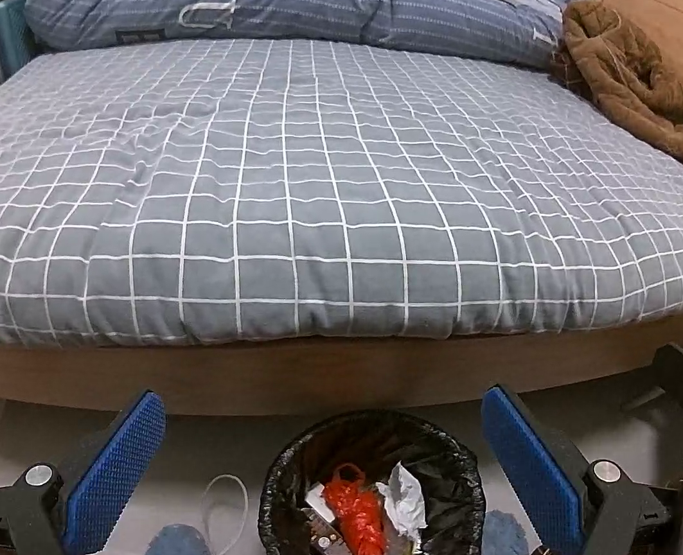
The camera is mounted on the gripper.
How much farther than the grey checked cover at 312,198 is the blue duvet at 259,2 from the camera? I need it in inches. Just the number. 16.6
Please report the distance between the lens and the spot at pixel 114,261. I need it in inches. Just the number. 12.1
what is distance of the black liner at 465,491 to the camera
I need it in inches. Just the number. 17.8
